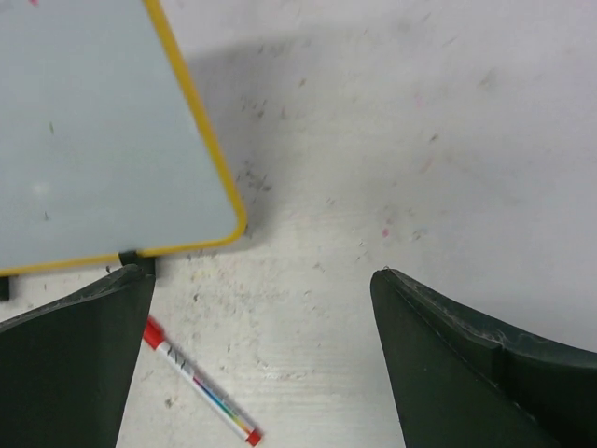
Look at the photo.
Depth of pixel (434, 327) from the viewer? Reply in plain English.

In camera coordinates, pixel (434, 327) has a depth of 3.8 inches.

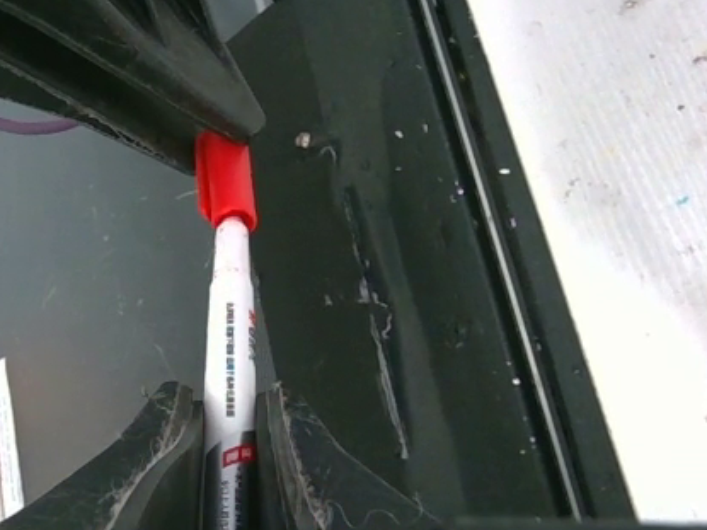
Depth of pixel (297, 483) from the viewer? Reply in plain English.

In camera coordinates, pixel (297, 483) has a depth of 3.5 inches.

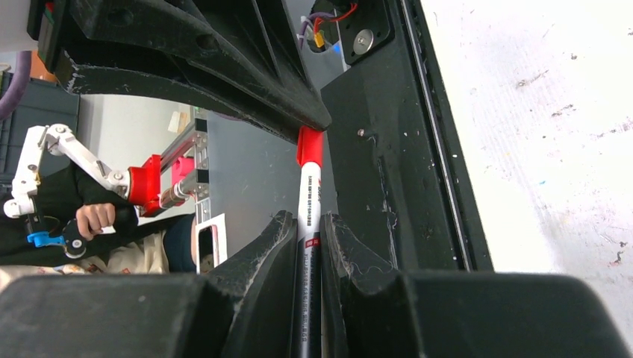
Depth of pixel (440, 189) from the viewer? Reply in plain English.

In camera coordinates, pixel (440, 189) has a depth of 11.9 inches.

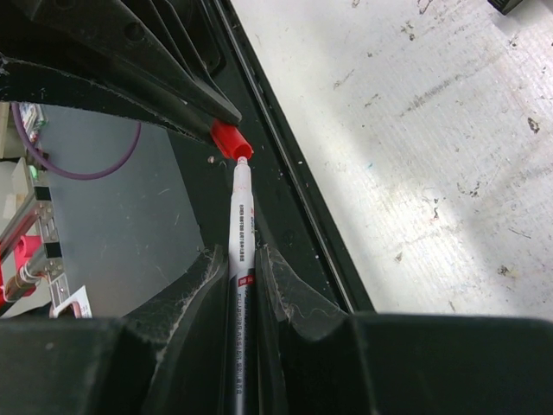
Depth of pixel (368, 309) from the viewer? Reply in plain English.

In camera coordinates, pixel (368, 309) has a depth of 12.4 inches.

